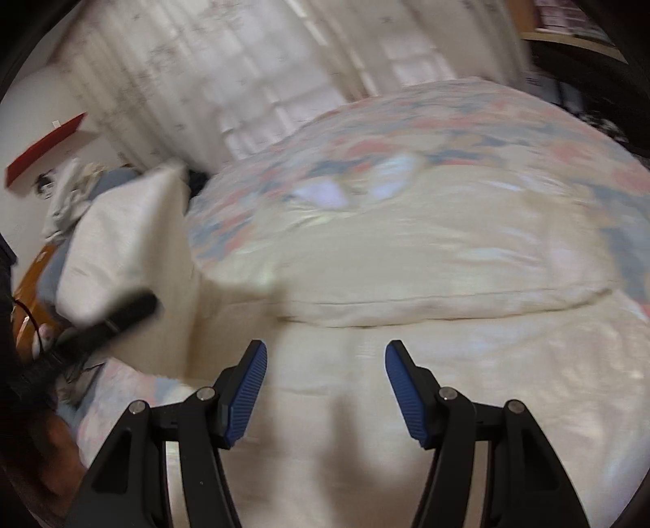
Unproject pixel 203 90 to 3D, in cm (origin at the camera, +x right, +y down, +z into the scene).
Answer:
(-65.0, -100.8, 91.9)

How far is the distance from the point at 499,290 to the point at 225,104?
1.435 m

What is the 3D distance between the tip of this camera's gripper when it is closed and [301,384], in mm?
107

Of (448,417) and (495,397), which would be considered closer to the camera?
(448,417)

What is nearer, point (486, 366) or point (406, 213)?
point (486, 366)

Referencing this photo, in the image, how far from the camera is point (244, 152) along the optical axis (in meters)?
1.268

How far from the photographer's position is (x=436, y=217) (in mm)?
251

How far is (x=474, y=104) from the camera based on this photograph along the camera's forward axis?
47.7 cm

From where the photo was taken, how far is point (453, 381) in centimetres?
15.9

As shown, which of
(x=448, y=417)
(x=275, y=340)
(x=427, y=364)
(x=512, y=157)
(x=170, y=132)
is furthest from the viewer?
(x=170, y=132)

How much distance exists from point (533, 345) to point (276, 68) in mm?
1361

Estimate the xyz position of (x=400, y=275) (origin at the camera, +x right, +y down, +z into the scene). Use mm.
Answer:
(71, -4, 230)

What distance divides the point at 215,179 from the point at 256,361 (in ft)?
4.184

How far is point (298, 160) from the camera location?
0.689 metres

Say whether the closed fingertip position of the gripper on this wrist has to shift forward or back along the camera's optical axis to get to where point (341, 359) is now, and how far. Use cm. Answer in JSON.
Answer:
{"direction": "forward", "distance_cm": 8.9}

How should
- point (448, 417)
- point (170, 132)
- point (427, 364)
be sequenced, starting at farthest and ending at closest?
point (170, 132), point (427, 364), point (448, 417)

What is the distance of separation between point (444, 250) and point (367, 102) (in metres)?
0.982

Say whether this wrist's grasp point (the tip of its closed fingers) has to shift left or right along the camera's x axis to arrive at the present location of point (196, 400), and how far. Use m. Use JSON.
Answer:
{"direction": "left", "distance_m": 0.045}

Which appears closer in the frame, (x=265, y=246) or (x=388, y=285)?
(x=388, y=285)

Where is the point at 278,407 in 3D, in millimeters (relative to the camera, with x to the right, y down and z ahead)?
(-45, 118, 208)

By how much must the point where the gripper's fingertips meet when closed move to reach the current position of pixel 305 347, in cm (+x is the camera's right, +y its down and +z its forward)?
(-2.2, 3.1, 11.5)

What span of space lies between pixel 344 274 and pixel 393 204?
0.417 ft

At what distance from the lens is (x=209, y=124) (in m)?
1.087

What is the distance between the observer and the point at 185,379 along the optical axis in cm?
28.1

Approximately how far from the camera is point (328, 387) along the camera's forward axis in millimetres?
203

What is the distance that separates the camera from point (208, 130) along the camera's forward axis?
43.38 inches

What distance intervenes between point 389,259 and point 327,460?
0.642 ft
